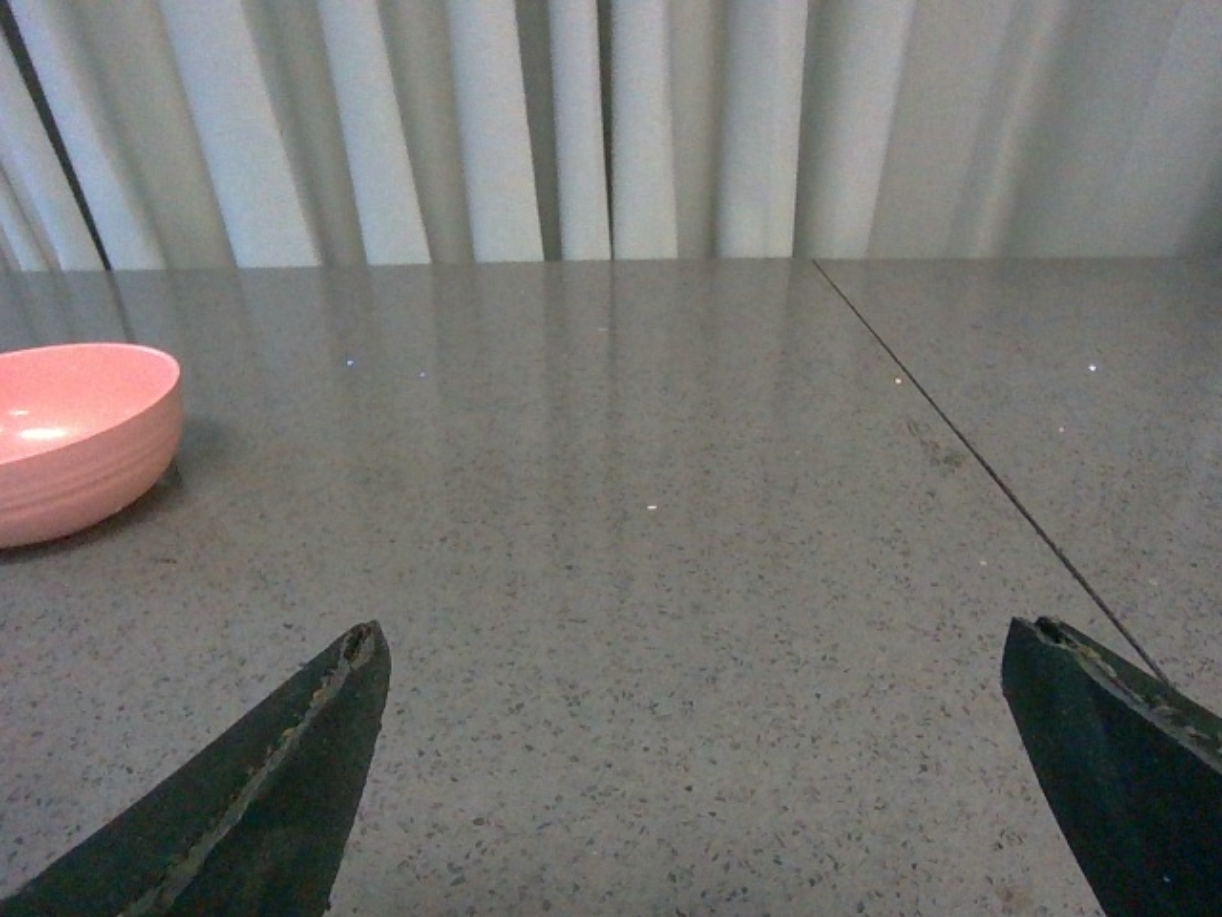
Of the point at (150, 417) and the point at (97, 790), the point at (97, 790) is lower.
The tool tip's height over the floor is 5.0 inches.
